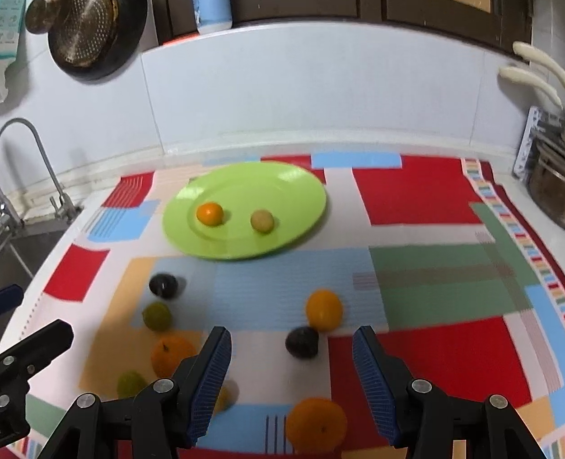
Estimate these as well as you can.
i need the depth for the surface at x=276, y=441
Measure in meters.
Somewhere near 0.154 meters.
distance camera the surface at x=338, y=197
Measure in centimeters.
Looks like 38.2 centimeters.
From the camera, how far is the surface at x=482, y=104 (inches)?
It's 14.8 inches away.
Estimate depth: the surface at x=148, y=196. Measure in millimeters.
441 millimeters, roughly.
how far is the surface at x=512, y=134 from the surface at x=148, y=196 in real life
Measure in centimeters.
approx 70.7 centimeters
